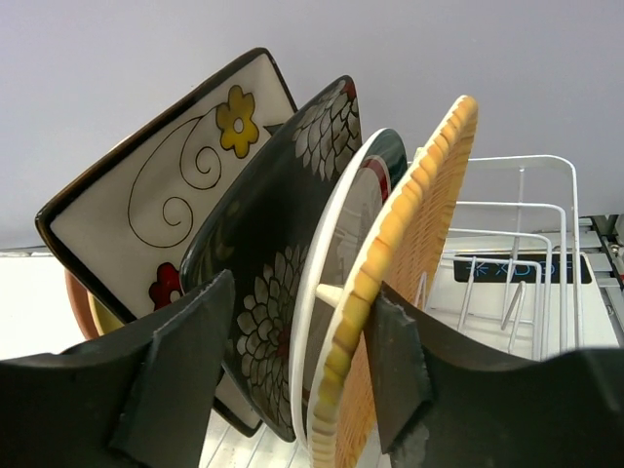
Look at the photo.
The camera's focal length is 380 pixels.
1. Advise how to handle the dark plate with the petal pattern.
Grip it gently but firmly by the rim and lift it out slowly so it doesn't knock against the neighbouring dishes.
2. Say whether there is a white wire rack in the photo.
Yes, there is a white wire rack in the photo.
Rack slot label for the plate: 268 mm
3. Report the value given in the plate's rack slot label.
The rack slot label for the plate gives 268 mm.
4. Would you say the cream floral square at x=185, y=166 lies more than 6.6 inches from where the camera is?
Yep.
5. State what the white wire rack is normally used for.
It is normally used to hold dishes upright while they dry or are stored.
